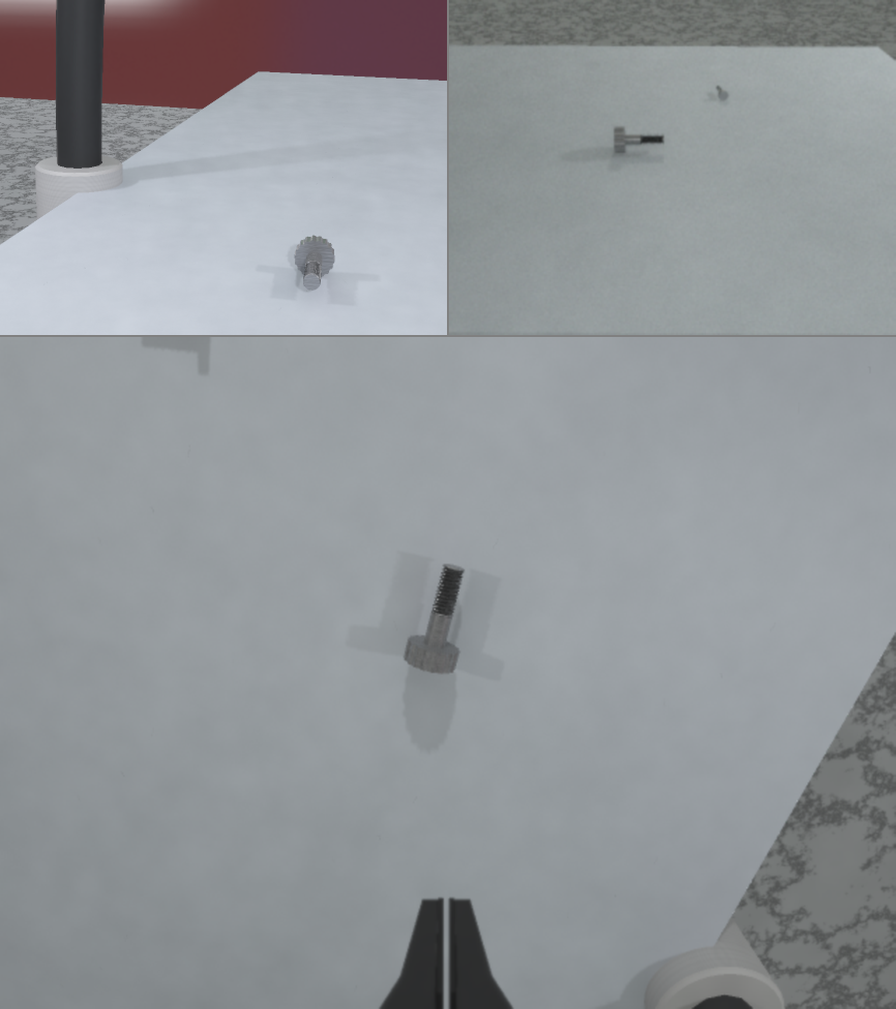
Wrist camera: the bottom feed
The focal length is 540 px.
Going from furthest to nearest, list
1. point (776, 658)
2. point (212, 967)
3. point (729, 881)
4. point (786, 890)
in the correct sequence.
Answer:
point (786, 890) → point (212, 967) → point (729, 881) → point (776, 658)

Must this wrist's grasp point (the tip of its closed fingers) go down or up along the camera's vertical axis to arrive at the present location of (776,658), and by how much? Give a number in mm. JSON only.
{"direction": "up", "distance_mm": 55}

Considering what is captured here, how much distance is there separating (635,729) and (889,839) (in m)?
1.12

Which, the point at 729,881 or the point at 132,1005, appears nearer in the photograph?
the point at 729,881

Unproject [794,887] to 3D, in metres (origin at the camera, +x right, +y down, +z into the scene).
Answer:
(0.717, 0.445, 1.127)

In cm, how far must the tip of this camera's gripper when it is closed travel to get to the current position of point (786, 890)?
131.2

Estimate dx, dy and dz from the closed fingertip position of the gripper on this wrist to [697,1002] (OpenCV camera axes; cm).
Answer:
(16.9, 17.6, 26.9)

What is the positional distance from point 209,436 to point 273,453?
0.106 ft

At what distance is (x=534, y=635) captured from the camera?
0.30 meters

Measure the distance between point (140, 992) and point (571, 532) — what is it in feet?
1.42

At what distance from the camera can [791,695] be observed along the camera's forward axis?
317 millimetres

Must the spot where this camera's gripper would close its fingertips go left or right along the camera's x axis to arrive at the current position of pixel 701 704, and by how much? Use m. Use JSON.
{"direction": "right", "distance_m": 0.149}

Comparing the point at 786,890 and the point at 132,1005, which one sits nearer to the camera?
the point at 132,1005

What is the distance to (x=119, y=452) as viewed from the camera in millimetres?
275

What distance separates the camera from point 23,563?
293 millimetres

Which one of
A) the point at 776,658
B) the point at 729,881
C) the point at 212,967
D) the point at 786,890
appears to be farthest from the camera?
the point at 786,890

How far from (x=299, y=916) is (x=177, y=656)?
193 millimetres

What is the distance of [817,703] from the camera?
31.9 centimetres

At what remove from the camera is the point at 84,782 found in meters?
0.34

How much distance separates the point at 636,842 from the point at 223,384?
0.35 meters

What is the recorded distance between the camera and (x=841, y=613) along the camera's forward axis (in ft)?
0.99

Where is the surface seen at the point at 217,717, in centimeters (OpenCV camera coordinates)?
(-13.6, 2.6, 32.2)

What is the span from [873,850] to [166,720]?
132.6 cm

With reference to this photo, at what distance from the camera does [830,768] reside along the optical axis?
103.6 cm

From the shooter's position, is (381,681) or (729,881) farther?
(729,881)

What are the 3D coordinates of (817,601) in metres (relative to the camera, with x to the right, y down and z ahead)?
(0.203, -0.040, 0.299)

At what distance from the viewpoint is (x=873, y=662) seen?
1.019 feet
